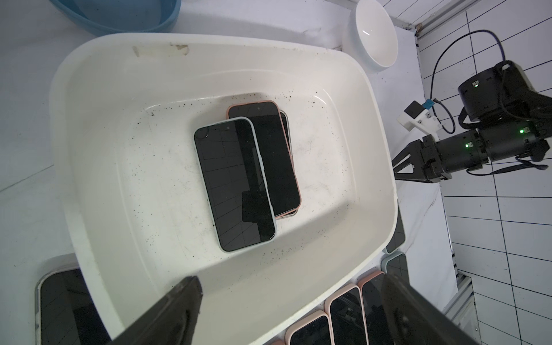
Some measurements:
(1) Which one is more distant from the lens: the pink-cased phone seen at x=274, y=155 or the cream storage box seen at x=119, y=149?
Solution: the pink-cased phone
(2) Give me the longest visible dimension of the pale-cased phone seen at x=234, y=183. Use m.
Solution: approx. 0.149 m
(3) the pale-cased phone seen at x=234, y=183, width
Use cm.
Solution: approx. 7.4 cm
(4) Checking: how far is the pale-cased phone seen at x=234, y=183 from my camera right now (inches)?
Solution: approx. 9.5 in
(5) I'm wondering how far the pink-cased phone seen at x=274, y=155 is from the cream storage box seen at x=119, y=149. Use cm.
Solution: approx. 17.2 cm
